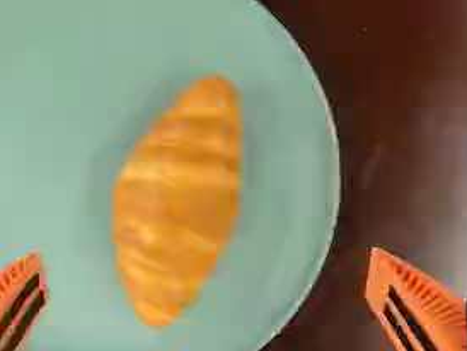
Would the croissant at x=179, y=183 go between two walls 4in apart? Yes
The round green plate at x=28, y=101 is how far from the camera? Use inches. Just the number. 9.0
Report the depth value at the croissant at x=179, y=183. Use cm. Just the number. 20.1
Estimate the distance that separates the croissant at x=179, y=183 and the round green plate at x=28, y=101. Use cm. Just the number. 10.3
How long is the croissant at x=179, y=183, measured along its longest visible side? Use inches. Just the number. 4.9
